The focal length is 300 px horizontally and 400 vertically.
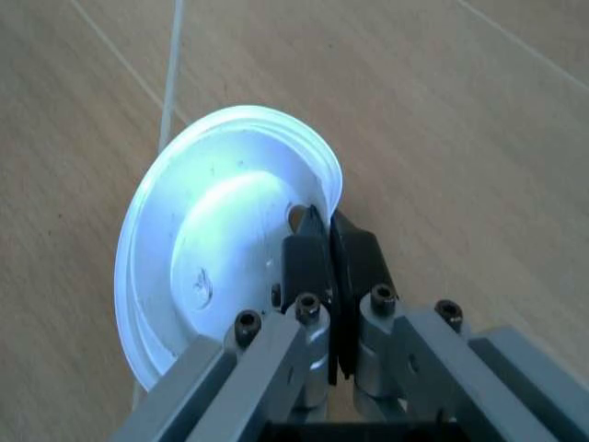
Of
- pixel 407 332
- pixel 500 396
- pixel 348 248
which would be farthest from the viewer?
pixel 348 248

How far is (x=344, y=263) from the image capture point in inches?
4.22

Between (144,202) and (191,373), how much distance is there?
0.081m

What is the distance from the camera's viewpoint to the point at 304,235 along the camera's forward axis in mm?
119

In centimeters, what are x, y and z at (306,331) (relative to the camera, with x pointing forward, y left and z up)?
(8.6, -0.4, -2.3)

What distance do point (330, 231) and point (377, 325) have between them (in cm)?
4.2

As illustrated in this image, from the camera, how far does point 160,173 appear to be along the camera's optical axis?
0.135 m

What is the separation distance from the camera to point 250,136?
0.461 ft

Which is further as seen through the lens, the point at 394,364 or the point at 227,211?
the point at 227,211

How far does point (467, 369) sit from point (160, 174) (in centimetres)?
12.7

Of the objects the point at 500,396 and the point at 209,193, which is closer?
the point at 500,396

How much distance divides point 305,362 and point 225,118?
0.095 metres

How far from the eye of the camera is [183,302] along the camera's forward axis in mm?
138

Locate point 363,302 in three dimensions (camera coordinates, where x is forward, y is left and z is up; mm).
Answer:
(94, -22, -18)

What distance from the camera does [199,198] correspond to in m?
0.145

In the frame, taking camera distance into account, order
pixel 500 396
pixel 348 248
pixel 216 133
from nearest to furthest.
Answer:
pixel 500 396 < pixel 348 248 < pixel 216 133

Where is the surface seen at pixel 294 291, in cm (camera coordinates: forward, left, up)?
(9.7, -0.1, -1.6)

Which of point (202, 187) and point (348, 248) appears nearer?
point (348, 248)

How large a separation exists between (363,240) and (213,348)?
63mm

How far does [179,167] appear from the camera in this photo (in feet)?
0.454

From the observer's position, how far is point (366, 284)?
100mm

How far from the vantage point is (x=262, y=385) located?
0.064 meters

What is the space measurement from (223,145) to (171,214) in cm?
3.4
